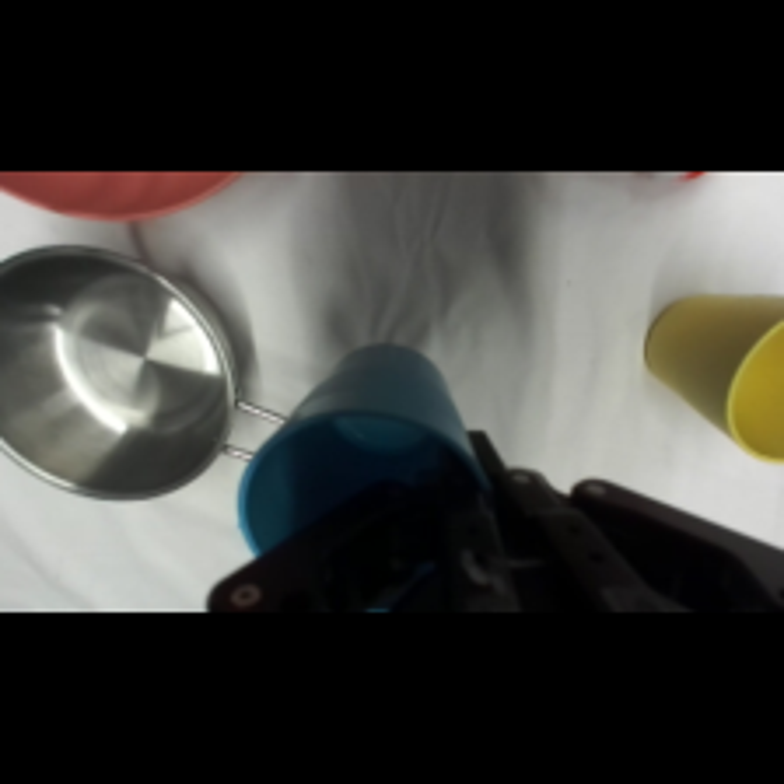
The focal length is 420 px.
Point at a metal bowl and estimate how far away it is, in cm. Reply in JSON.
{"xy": [117, 386], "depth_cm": 26.3}
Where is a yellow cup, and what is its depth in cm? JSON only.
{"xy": [722, 355], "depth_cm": 20.1}
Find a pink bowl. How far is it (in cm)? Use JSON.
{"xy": [78, 194], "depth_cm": 18.4}
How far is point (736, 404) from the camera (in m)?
0.247
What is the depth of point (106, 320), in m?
0.249
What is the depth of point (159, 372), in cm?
26.2
